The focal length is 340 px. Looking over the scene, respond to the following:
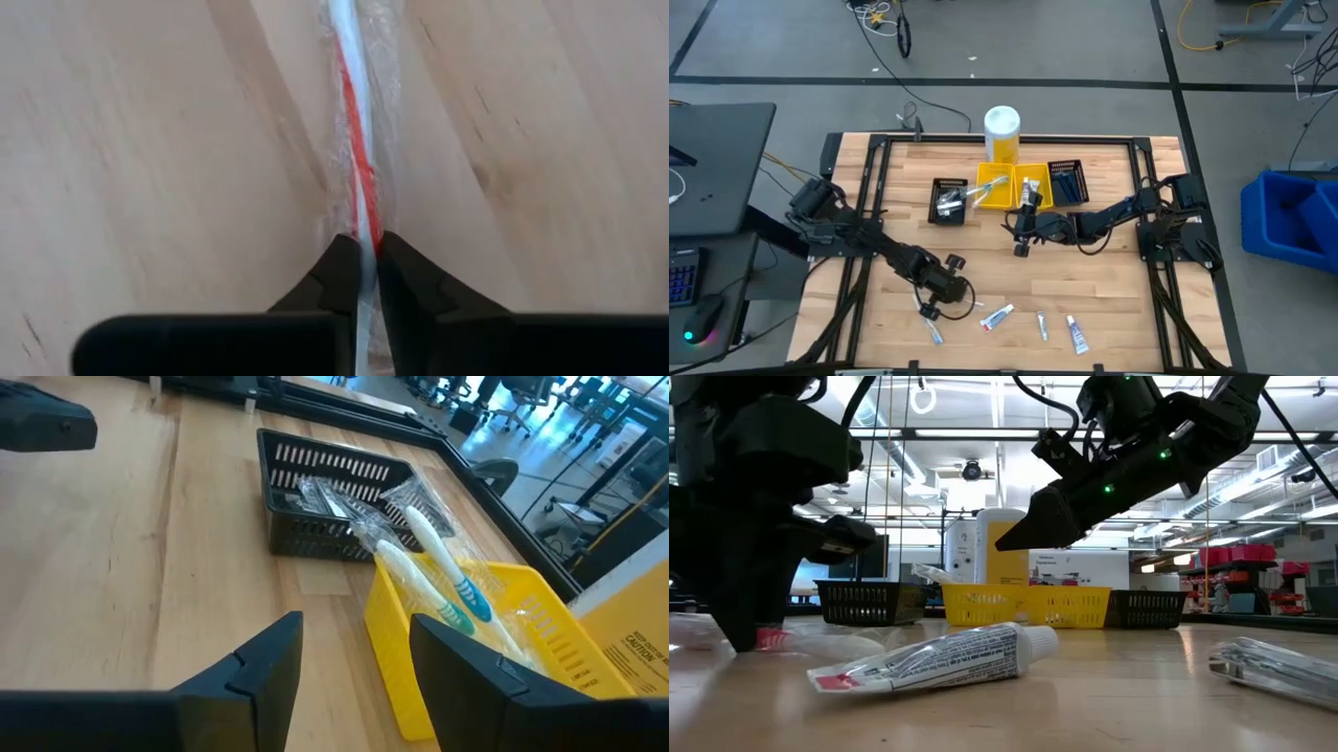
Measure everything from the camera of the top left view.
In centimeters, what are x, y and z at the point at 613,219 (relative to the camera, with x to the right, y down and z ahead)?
(9.4, 1.0, 11.4)

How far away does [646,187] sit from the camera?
4.52 inches

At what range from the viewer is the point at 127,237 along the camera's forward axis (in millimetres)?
110

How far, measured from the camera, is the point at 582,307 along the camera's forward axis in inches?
4.44

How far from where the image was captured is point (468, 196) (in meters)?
0.113

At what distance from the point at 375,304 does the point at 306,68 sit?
8.0cm

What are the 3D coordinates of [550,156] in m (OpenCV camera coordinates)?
(0.073, -0.012, 0.114)

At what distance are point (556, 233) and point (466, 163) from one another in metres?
0.038

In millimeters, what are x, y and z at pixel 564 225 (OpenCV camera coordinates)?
(77, 12, 114)

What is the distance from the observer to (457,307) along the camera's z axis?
60mm

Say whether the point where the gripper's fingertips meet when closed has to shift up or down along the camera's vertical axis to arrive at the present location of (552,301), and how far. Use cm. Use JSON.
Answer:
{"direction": "down", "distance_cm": 1.8}

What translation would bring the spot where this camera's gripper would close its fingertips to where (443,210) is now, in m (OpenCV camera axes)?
(0.025, -0.013, 0.003)

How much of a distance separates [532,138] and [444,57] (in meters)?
0.041

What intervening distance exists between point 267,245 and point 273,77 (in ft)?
0.182

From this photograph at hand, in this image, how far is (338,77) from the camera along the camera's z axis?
113 millimetres

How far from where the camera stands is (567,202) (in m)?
0.114

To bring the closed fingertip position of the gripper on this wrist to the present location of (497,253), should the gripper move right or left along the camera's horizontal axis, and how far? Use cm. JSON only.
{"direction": "right", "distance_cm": 4.4}

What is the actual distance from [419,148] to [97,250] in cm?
11.1

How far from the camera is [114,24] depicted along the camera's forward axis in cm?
11.2

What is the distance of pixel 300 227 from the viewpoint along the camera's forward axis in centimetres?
10.9

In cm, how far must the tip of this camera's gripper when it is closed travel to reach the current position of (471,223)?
3.6

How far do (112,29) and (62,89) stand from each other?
0.087 feet
